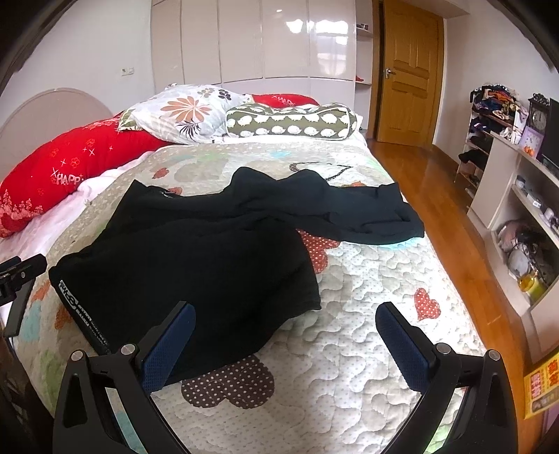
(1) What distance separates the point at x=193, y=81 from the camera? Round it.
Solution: approximately 64 inches
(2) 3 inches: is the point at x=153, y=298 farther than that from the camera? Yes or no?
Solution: yes
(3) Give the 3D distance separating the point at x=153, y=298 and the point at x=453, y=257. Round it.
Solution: approximately 51 inches
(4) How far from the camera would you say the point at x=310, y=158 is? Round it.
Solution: approximately 18 inches
